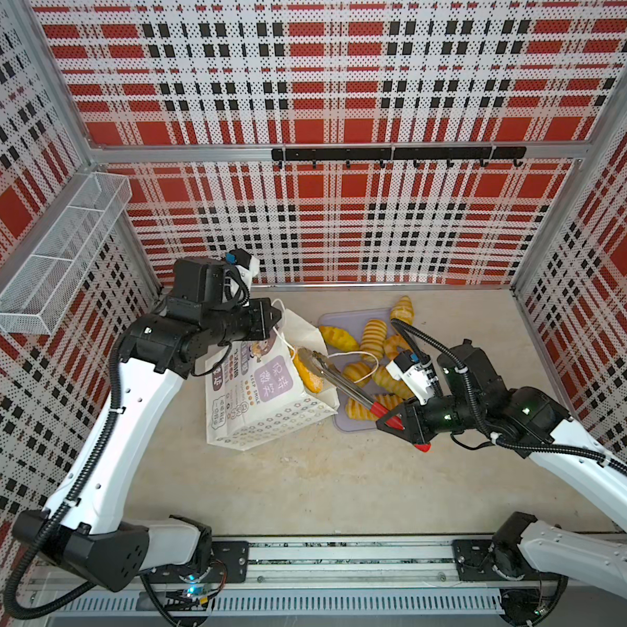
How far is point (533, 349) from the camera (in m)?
1.07
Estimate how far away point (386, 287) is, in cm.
131.4
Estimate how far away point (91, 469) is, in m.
0.40
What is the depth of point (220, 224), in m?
1.10
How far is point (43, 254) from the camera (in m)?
0.72
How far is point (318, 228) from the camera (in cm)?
113.0
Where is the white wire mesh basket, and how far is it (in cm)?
(35, 299), 69.3 cm
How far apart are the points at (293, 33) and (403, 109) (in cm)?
27.6
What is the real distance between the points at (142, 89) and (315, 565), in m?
1.05
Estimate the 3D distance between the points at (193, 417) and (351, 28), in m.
0.91
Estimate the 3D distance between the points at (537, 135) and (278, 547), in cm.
108.8
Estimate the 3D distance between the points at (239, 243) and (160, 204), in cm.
23.8
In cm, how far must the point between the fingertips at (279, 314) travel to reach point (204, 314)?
18.4
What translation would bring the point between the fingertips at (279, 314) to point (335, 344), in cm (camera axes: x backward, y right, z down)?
-36.9, 11.4, 7.4
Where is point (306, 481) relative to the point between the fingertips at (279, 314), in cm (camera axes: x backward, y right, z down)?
-15.7, 4.2, 36.9
